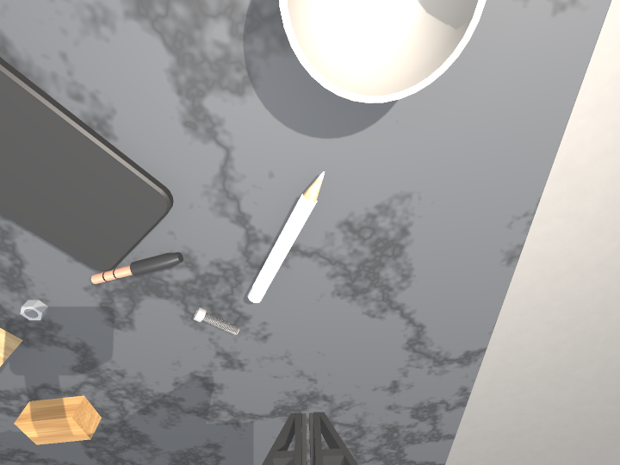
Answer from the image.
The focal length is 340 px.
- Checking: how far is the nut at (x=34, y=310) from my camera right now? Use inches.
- Roughly 9.4 in.
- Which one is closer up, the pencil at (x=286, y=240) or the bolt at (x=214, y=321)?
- The pencil, it seems.
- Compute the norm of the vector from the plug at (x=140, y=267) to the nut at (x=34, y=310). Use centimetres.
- ~9.8 cm
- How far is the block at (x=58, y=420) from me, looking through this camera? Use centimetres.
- 27.8 cm.
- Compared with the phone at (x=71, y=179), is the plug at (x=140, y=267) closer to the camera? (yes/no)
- No.
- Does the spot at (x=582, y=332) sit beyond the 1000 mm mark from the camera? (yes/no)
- Yes.
